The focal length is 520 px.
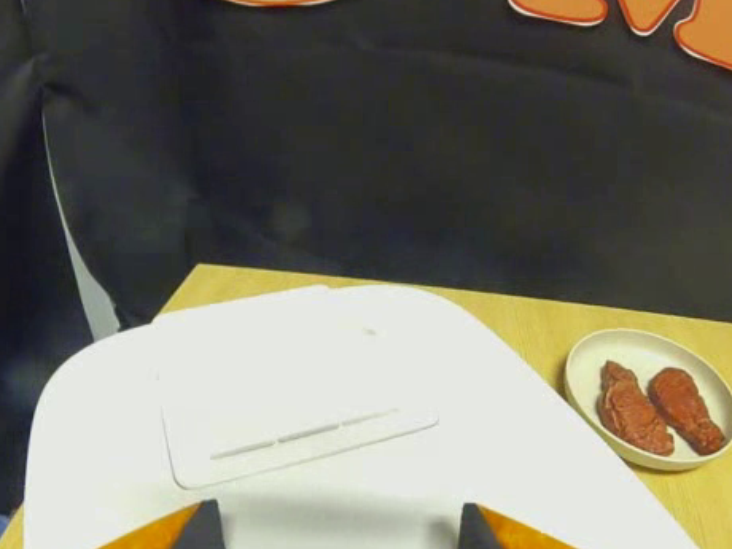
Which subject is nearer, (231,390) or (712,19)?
(231,390)

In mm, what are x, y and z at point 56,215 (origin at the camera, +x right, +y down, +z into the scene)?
(-491, -119, 703)

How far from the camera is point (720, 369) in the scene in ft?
1.680

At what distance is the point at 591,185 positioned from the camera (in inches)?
23.01

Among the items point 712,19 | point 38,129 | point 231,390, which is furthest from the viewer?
point 38,129

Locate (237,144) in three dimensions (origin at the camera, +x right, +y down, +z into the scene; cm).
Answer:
(-16.7, -19.9, 64.2)

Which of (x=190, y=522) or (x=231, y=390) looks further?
(x=231, y=390)

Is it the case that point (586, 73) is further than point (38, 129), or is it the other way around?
point (38, 129)

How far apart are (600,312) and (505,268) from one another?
0.147 meters

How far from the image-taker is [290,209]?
0.683 m

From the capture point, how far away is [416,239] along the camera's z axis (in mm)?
675

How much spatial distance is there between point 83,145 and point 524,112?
61.7cm

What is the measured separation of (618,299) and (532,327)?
19.1cm

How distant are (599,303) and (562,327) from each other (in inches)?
5.42

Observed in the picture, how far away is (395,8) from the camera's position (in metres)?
0.512

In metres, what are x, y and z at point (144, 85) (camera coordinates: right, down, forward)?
(-0.305, -0.310, 0.622)

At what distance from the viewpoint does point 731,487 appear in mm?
350

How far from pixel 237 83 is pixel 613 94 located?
1.500 ft

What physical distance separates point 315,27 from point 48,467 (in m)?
0.571

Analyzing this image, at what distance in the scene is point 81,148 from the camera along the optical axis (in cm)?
66.6

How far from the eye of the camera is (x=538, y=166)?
58.6cm

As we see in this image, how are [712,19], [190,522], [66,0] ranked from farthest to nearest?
[66,0] > [712,19] > [190,522]

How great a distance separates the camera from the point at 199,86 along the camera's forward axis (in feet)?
1.983
